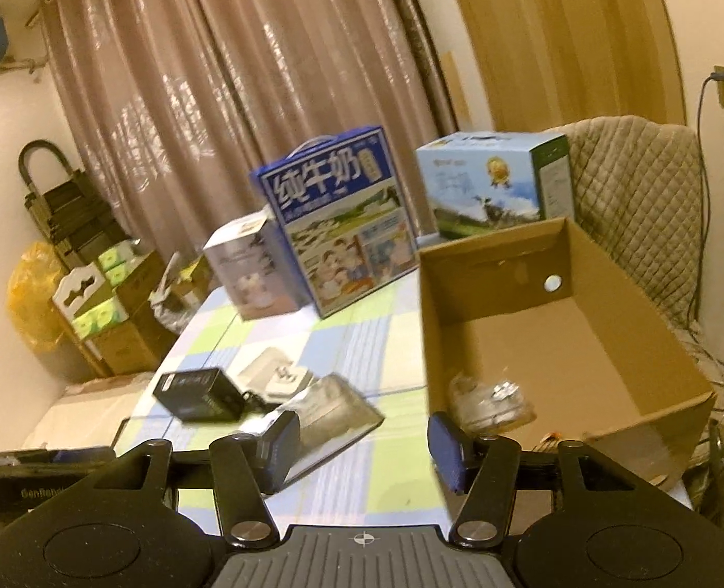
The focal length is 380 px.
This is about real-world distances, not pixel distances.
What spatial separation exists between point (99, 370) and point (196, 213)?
0.901m

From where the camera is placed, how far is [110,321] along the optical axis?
1.187 metres

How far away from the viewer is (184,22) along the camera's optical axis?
1.286 m

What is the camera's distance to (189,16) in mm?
1251

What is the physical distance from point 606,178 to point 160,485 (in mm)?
864

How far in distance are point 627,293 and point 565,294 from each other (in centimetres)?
20.2

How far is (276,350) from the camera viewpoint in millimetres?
600

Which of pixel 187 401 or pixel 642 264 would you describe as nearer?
pixel 187 401

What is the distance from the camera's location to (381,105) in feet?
4.771

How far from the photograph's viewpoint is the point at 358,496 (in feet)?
1.186

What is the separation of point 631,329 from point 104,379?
1790mm

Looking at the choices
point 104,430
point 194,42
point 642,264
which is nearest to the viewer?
point 642,264

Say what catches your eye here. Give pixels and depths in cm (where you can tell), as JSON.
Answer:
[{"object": "open cardboard box", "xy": [622, 379], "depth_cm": 36.1}, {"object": "silver foil packet", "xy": [334, 420], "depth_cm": 42.7}, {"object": "white plug adapter", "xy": [287, 384], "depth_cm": 51.8}, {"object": "clear plastic packet", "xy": [493, 399]}, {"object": "quilted chair", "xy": [638, 198], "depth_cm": 66.8}, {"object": "black box", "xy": [197, 394], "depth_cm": 49.5}]

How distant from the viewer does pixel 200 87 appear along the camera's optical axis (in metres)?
1.458

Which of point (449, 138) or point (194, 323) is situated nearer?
point (449, 138)

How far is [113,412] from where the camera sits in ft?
3.809

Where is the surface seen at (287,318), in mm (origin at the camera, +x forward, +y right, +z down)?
(733, -143, 46)

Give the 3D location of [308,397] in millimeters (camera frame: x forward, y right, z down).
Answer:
(431, -62, 118)
